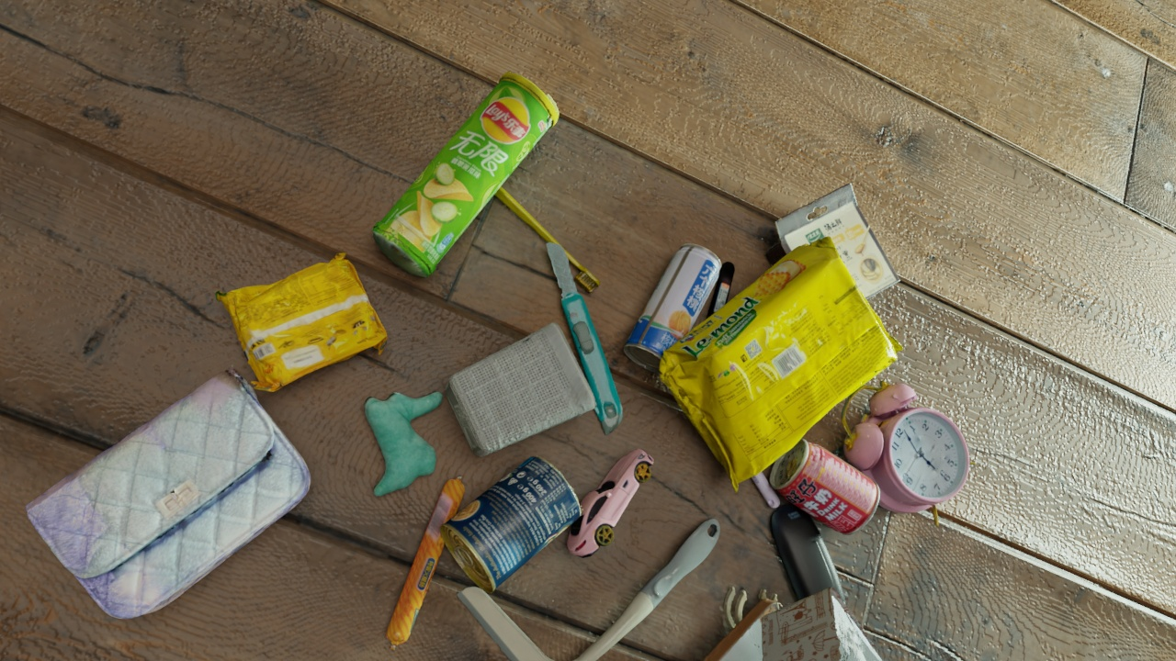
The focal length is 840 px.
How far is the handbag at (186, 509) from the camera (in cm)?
71.4
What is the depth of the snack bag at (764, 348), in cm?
85.3
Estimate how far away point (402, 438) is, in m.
0.78
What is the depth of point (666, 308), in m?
0.86
